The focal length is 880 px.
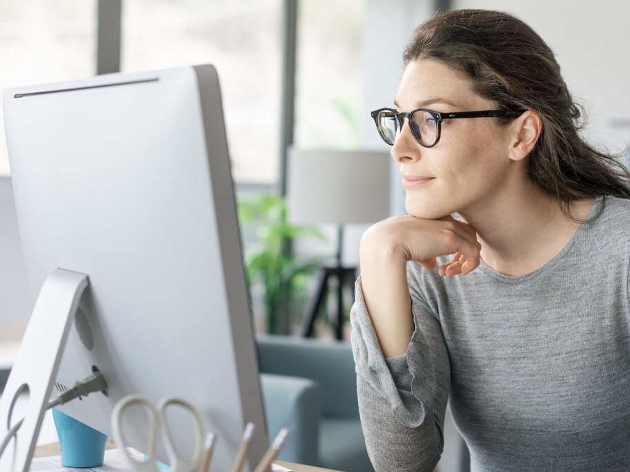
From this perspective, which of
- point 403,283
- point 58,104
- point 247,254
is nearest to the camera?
point 58,104

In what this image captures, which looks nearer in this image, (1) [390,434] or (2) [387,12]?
(1) [390,434]

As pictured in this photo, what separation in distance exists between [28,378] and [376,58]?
481 centimetres

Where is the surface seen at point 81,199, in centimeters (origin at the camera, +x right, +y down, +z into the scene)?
(-24, -4, 89)

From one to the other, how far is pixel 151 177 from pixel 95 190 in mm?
115

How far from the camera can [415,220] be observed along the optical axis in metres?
1.35

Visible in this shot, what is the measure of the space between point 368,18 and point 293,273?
1728 mm

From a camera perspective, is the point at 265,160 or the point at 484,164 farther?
the point at 265,160

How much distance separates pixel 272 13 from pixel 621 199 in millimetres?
4218

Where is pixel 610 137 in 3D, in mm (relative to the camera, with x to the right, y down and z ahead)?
(1688, -562, 4965)

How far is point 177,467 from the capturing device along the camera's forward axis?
30.3 inches

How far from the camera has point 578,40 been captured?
5.17 m

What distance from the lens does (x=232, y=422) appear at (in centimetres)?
75

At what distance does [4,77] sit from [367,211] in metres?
2.11

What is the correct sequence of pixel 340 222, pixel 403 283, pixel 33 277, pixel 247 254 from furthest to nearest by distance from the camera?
pixel 247 254, pixel 340 222, pixel 403 283, pixel 33 277

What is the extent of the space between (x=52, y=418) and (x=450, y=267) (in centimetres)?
64

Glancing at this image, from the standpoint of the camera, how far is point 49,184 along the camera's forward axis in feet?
3.14

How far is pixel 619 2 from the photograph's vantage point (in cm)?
502

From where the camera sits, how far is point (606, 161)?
1.50m

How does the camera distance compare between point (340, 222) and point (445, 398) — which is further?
point (340, 222)

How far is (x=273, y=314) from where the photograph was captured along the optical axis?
5.10 metres

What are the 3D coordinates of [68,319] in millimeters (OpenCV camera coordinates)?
(-250, 85, 898)

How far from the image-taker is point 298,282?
5.36m
